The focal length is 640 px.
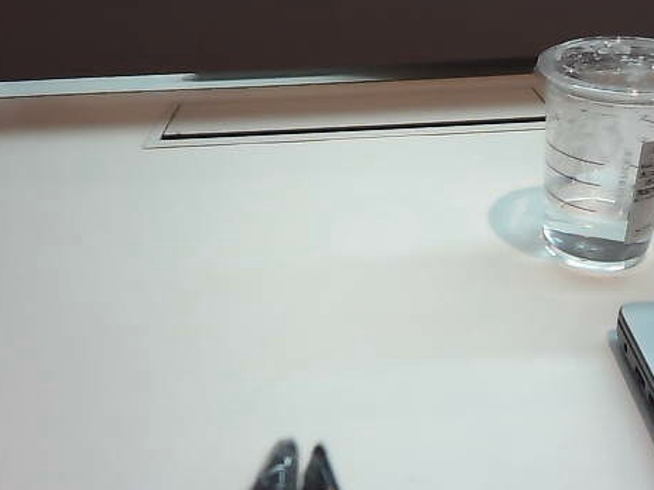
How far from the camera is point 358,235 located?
447 millimetres

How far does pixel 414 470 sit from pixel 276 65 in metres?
0.50

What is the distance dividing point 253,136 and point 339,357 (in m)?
0.31

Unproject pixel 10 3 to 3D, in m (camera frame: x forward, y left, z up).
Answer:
(0.643, 0.311, 0.238)

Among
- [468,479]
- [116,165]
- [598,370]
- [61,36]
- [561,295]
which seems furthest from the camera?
[61,36]

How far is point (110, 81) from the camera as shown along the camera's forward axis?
0.71 metres

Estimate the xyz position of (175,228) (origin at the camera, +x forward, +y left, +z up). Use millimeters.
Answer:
(473, 109, 13)

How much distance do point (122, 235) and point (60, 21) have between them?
12.23 inches

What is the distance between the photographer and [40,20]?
2.143 feet

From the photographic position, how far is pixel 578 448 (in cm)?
28.8

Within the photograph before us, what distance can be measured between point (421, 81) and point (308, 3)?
0.15m

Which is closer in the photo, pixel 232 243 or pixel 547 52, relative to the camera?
pixel 547 52

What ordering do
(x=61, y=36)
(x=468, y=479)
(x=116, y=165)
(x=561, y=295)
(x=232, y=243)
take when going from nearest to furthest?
(x=468, y=479) < (x=561, y=295) < (x=232, y=243) < (x=116, y=165) < (x=61, y=36)

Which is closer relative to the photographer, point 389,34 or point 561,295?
point 561,295

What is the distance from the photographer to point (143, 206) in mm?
504

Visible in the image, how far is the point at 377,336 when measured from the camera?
35.9 cm

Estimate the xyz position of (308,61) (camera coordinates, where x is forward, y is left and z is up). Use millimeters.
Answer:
(680, 20, 197)

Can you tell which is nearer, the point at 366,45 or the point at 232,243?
the point at 232,243

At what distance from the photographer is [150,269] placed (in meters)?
0.43

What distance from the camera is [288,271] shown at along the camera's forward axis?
41.7 centimetres

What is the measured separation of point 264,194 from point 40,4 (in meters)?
0.34

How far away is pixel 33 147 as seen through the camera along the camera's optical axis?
611mm

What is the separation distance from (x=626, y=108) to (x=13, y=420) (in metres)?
0.35
